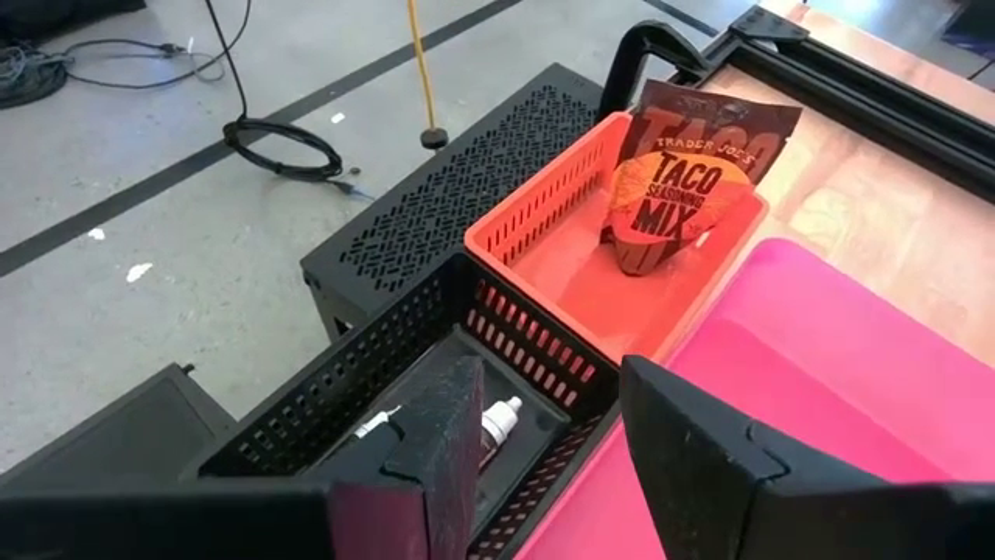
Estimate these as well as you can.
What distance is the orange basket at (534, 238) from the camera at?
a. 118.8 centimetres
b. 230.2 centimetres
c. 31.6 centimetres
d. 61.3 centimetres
c
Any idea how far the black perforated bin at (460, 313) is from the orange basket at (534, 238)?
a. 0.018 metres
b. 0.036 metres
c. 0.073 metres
c
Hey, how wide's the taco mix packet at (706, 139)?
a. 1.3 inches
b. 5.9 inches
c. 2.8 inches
c
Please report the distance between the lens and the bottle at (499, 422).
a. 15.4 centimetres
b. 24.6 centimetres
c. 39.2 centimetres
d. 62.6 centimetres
b
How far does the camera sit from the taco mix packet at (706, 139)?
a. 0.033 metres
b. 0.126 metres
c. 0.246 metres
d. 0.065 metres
c
